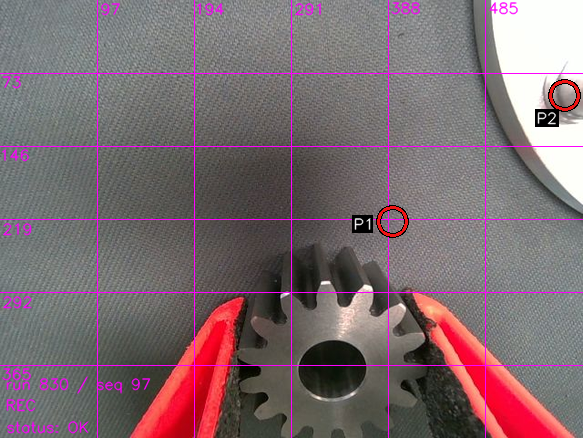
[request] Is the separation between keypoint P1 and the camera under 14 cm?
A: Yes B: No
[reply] A
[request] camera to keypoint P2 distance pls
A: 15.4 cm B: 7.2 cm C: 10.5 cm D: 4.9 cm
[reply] B
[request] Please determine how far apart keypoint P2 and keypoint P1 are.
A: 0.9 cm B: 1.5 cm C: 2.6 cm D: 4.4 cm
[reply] D
